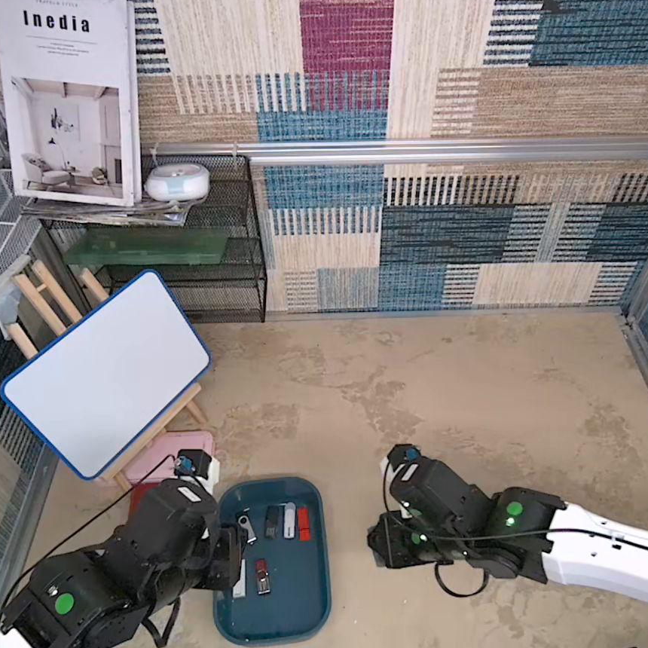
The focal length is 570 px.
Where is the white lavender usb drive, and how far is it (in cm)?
(289, 513), 93.9 cm
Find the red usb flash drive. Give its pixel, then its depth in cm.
(306, 533), 91.1 cm
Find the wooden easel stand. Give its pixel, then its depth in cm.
(62, 307), 83.8 cm
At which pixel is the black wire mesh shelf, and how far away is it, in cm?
(213, 268), 117.1 cm
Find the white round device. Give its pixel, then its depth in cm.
(172, 181), 90.2 cm
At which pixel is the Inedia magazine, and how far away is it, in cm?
(68, 57), 77.5 cm
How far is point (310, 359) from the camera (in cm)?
115.8
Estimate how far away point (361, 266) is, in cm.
118.6
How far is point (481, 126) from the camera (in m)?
0.96
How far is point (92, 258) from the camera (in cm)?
93.3
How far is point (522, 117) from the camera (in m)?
0.94
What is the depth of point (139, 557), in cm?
49.2
